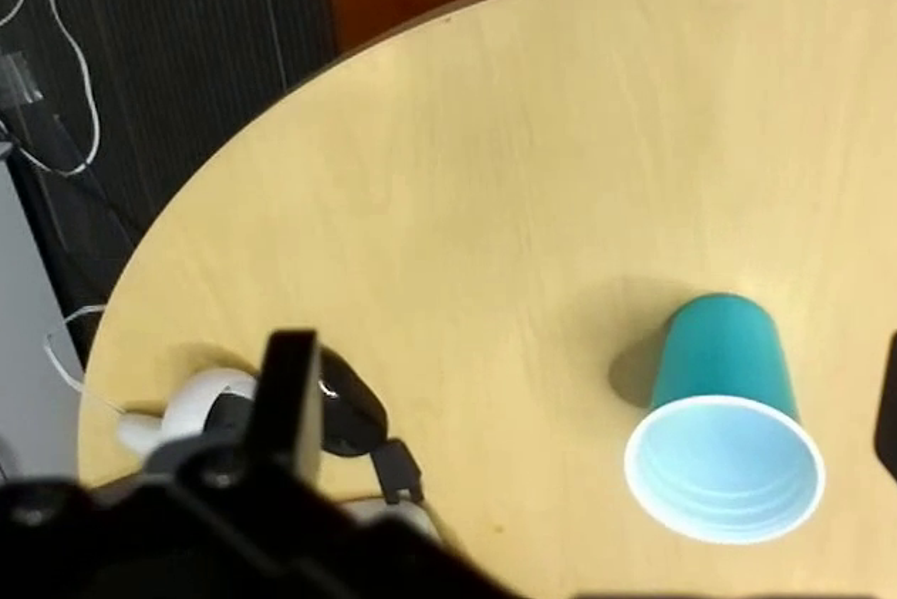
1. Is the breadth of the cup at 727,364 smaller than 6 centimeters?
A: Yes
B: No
B
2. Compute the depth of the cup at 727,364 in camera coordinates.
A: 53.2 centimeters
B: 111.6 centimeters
A
